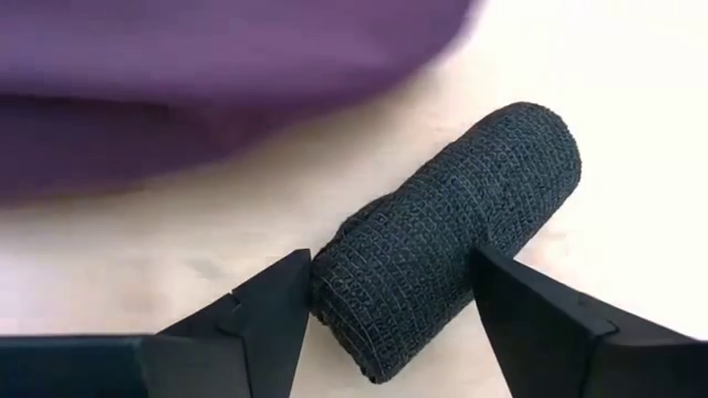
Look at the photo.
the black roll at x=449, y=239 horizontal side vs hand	right
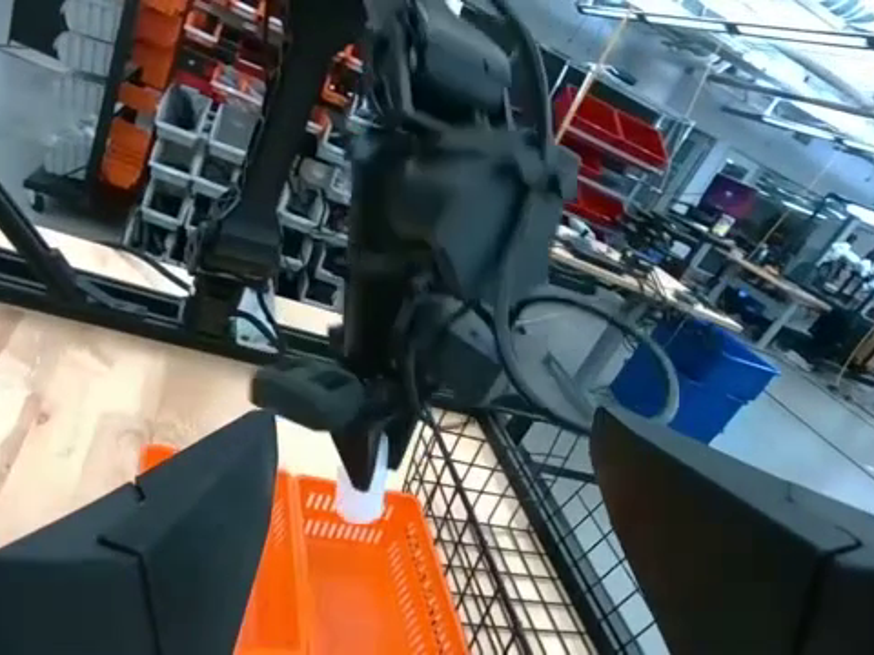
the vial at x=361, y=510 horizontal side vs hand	left
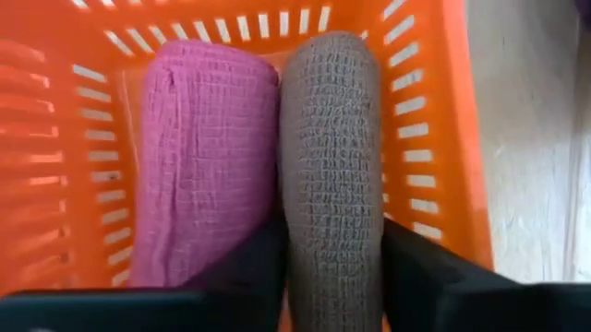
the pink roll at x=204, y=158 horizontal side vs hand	left
